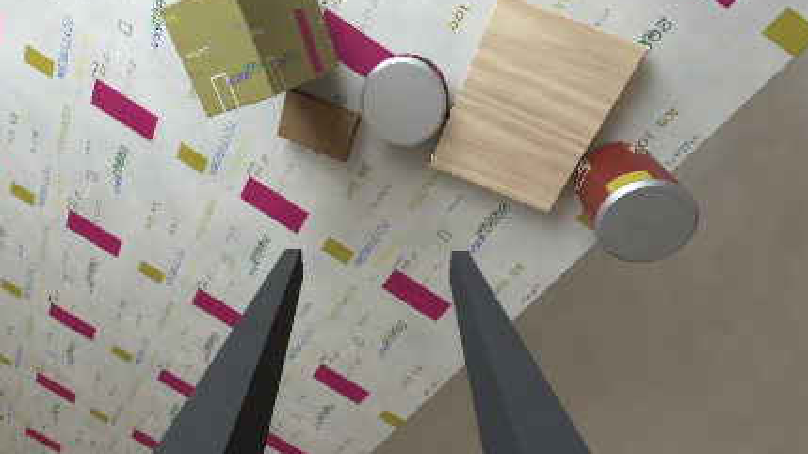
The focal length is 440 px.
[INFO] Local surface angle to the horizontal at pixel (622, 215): 0 degrees
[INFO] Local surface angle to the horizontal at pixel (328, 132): 0 degrees
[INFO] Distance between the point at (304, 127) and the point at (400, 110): 113 mm
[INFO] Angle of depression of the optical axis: 61 degrees
